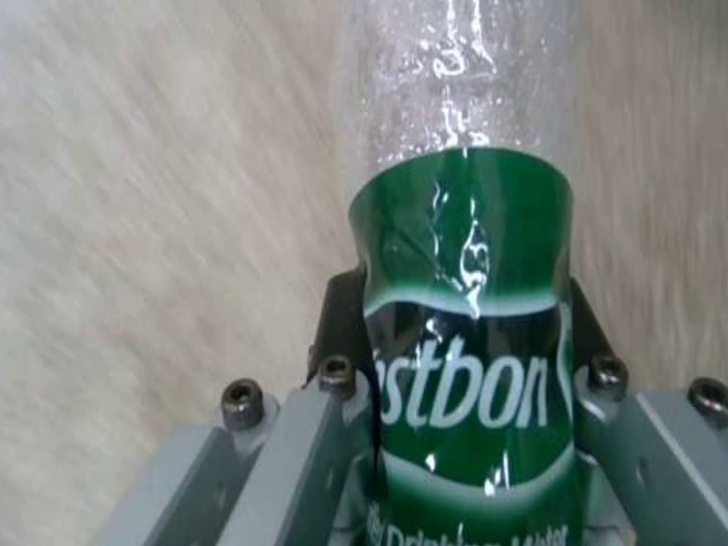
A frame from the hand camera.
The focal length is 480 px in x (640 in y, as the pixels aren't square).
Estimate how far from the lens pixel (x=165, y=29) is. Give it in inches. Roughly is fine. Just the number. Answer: 11
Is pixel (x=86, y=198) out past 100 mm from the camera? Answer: yes
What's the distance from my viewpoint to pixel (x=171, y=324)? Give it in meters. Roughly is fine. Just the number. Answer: 0.23
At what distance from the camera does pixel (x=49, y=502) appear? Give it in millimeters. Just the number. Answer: 227
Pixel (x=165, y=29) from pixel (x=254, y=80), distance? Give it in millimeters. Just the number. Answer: 58
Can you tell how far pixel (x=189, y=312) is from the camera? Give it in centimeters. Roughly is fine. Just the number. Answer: 23
